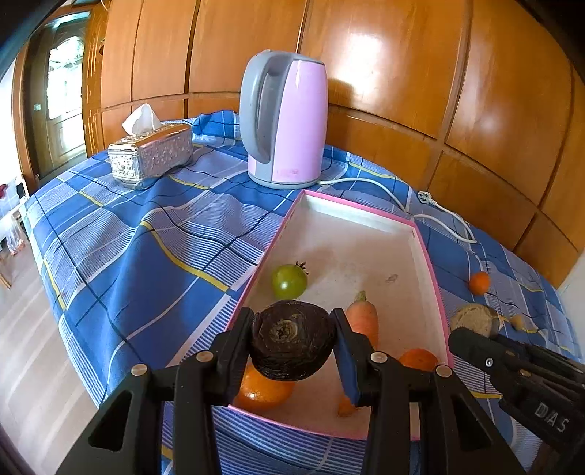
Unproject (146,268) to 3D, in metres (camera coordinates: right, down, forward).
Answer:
(-0.143, 0.013, 0.190)

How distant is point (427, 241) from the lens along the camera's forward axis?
329mm

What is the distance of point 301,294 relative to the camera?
8.40 inches

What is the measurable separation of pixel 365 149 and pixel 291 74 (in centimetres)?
29.2

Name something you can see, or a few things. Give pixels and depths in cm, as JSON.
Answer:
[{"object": "green tomato", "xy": [288, 280], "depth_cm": 19.2}, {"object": "silver tissue box", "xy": [151, 155], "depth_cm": 33.1}, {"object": "blue checked cloth", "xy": [147, 236], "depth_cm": 21.7}, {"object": "pink-rimmed white tray", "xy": [365, 255], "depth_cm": 27.4}, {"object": "carrot", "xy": [363, 320], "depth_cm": 16.7}, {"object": "pink kettle", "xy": [283, 123], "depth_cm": 30.6}]

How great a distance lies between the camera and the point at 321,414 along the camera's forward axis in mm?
131

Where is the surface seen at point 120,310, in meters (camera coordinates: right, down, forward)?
(-0.140, 0.046, 0.141)

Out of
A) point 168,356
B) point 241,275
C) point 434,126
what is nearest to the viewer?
point 168,356

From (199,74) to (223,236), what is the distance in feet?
2.03

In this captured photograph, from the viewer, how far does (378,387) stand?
0.06 meters

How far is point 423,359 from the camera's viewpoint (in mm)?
137

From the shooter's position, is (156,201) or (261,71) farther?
(156,201)

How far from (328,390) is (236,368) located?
4.12 inches

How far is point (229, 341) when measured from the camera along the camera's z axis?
3.38 inches

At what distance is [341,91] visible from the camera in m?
0.42

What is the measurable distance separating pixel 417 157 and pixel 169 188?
1.784 ft

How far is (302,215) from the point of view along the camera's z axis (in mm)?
314

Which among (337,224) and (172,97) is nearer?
(337,224)
